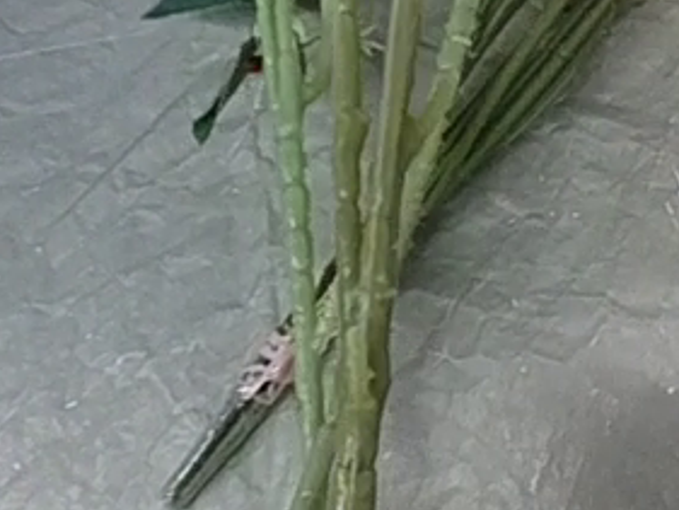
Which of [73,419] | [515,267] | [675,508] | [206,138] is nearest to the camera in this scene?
[675,508]

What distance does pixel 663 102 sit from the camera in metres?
0.17

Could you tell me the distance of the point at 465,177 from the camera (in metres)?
0.18

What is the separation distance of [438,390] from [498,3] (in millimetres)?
89

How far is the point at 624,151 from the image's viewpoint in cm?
17.2

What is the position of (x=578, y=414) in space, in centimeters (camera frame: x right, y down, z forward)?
(4.6, 3.2, 15.5)

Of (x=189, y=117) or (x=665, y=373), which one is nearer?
(x=665, y=373)

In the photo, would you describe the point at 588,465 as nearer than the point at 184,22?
Yes

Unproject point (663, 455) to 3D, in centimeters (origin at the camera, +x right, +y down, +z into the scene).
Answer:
(6.1, 4.0, 14.7)

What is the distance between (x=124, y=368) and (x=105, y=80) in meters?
0.09

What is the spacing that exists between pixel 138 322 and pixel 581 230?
0.351 ft

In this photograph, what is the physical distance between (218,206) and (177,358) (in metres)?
0.04

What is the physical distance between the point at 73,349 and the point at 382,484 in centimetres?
8.7

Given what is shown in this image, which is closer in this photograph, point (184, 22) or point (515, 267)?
point (515, 267)

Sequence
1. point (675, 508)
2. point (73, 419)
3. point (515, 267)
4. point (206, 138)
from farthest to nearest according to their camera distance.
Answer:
point (206, 138)
point (73, 419)
point (515, 267)
point (675, 508)

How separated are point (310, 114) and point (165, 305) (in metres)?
0.06

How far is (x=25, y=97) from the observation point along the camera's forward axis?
242mm

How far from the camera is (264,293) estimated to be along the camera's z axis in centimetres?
19.2

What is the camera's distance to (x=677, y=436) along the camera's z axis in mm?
147

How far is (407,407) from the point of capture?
16.6cm

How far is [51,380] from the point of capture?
0.20 meters

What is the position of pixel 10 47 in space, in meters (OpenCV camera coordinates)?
(-0.111, -0.068, 0.256)

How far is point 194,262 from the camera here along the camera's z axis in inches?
7.95
